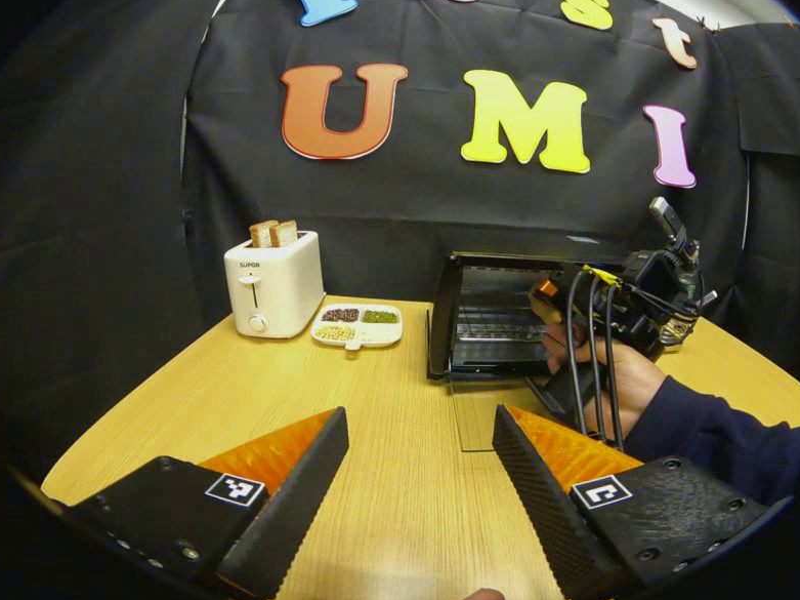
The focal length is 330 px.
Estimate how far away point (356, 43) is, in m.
0.607
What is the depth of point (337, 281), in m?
0.760
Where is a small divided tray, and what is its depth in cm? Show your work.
Position in the image: (353, 324)
Edges: (312, 327), (402, 327)
Apparent size = 402 - 312 = 90 px
Real size ~ 14.4 cm
Distance from the camera = focal length * real size / apparent size = 330 * 14.4 / 90 = 52.8 cm
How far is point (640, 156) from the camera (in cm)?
69.4
